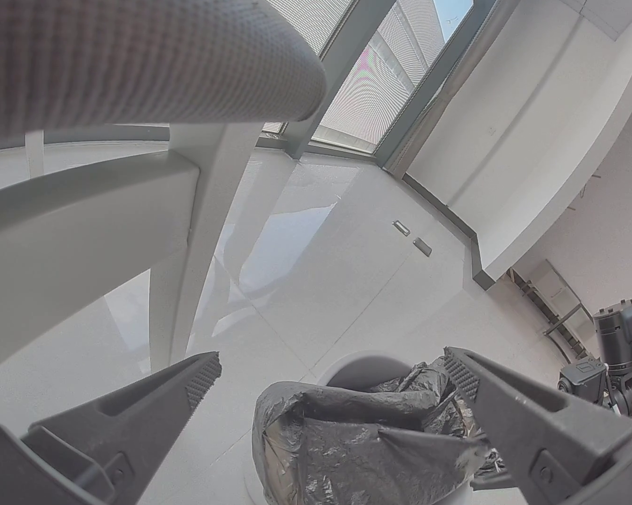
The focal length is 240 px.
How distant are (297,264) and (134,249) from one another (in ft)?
2.04

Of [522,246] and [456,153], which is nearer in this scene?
[522,246]

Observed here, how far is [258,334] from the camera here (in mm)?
481

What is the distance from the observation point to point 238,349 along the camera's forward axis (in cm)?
43.6

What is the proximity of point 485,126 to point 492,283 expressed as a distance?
5.741 ft

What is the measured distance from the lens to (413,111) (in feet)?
6.96

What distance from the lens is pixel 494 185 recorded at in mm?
2158

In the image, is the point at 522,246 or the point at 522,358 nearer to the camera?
the point at 522,358

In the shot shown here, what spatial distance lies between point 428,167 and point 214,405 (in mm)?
2847

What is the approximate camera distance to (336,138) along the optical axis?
5.655 feet

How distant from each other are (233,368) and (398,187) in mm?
2217

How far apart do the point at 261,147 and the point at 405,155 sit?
174.1 cm

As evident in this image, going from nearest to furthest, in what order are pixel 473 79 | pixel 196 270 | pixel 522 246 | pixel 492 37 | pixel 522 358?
1. pixel 196 270
2. pixel 522 358
3. pixel 522 246
4. pixel 492 37
5. pixel 473 79

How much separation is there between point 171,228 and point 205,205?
0.02m

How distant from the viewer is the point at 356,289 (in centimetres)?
75.1

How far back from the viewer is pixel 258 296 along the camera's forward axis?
0.55m

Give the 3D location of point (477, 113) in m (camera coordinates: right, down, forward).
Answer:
(1.699, -1.438, 2.003)

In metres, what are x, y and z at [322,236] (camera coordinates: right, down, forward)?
(0.023, -0.055, 0.867)

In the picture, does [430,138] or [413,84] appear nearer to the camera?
[413,84]

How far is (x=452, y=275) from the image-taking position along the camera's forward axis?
4.197 feet

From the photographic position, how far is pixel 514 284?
2.17m

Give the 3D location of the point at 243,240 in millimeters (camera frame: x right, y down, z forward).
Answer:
(-196, -30, 643)

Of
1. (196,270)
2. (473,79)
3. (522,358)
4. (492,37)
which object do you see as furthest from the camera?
(473,79)
